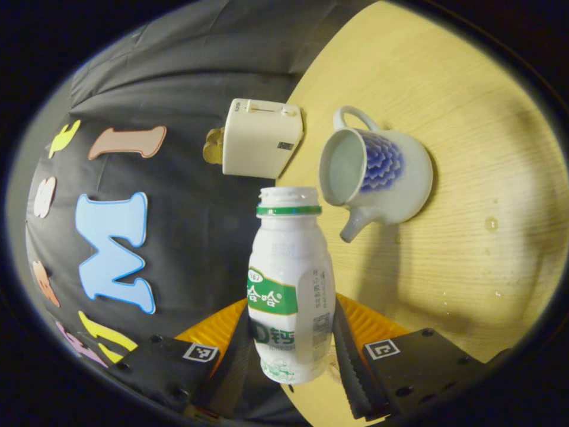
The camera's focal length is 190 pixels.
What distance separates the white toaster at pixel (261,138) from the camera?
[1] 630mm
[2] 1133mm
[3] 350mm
[3] 350mm
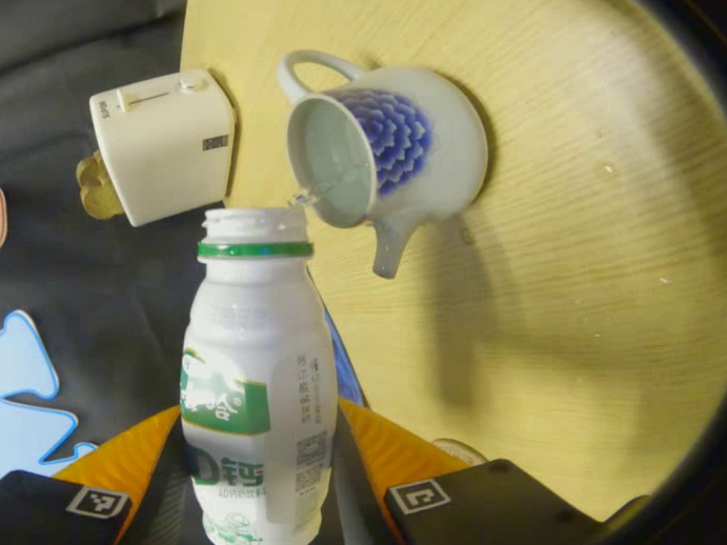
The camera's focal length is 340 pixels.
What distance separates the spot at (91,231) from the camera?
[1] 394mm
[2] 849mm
[1] 394mm
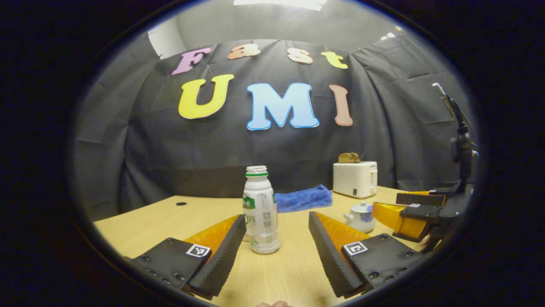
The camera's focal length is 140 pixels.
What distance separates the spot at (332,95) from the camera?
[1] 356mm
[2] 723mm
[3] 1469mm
[2] 723mm
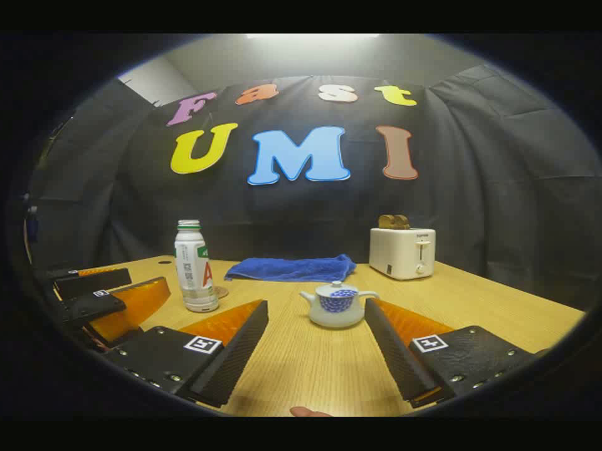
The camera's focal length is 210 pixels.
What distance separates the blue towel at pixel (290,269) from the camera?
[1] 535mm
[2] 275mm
[1] 535mm
